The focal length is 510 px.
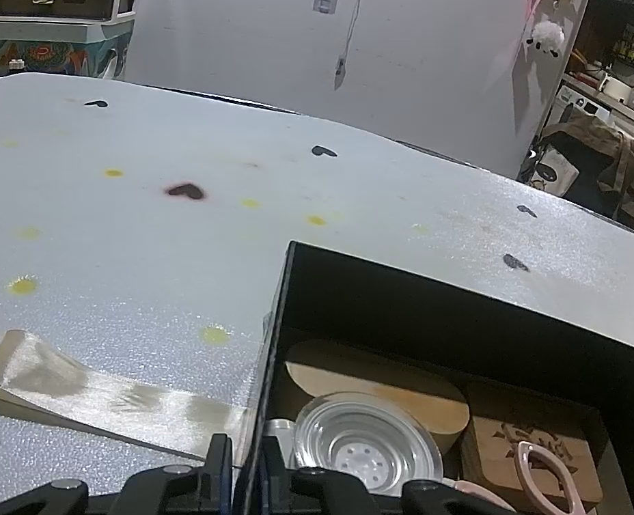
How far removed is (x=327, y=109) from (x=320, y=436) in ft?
4.02

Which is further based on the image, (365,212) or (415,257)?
(365,212)

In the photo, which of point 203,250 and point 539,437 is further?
point 203,250

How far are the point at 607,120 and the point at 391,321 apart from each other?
9.595ft

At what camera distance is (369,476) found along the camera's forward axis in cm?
16.9

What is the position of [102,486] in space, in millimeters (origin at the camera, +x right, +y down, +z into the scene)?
(-78, 83, 162)

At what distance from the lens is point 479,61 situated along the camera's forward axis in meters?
1.25

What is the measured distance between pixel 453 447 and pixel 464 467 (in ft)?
0.05

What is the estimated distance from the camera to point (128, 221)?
1.048 feet

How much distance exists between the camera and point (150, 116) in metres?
0.50

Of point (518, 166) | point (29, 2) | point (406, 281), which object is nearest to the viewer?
point (406, 281)

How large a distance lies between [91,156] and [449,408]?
33.6cm

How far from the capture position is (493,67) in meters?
1.25

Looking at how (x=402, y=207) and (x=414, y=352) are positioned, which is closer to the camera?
(x=414, y=352)

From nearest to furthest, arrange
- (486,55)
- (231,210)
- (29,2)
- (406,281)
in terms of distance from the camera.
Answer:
(406,281)
(231,210)
(29,2)
(486,55)

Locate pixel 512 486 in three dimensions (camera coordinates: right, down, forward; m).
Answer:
(0.087, 0.093, 0.191)

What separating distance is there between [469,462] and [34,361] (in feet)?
0.64

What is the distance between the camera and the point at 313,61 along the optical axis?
1254 millimetres

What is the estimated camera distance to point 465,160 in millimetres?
1379

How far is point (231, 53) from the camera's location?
1.24 metres

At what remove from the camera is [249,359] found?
244 millimetres

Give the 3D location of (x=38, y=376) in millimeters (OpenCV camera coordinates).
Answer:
(-116, 48, 187)

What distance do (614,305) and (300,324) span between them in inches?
14.63
